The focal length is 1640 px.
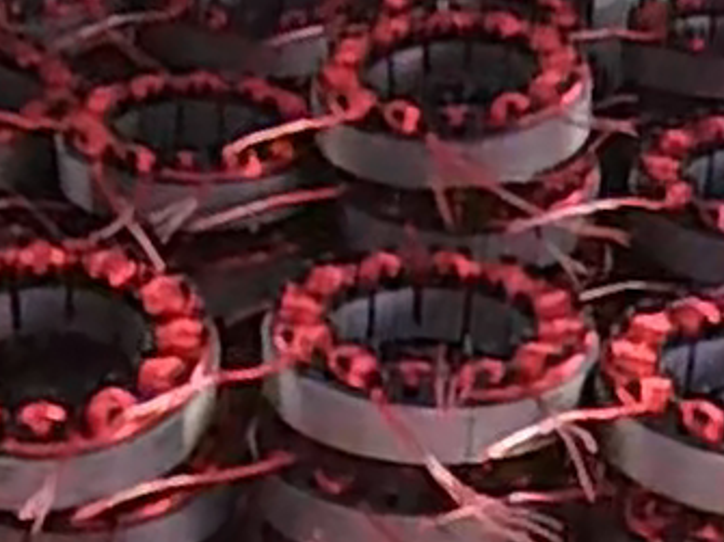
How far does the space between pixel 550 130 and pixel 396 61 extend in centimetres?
6.4

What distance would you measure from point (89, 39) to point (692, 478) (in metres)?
0.33

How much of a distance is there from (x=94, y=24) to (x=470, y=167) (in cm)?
20.8

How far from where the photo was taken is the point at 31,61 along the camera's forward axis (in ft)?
1.96

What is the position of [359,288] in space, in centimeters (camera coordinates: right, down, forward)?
(0.0, 0.5, 45.5)

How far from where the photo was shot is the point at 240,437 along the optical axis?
447 mm

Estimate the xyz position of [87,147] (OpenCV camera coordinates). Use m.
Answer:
(-0.085, -0.038, 0.518)

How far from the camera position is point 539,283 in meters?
0.46

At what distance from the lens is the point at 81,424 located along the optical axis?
399mm

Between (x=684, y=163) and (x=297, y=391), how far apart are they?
0.18 m

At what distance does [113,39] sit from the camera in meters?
0.63

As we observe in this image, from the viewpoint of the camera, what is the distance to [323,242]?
1.790 ft

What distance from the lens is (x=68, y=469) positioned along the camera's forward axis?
1.337 ft

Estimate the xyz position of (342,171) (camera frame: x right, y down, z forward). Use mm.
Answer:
(-6, -31, 515)

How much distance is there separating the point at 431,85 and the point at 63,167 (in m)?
0.12

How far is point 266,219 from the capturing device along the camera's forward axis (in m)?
0.53

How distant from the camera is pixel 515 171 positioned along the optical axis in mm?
502
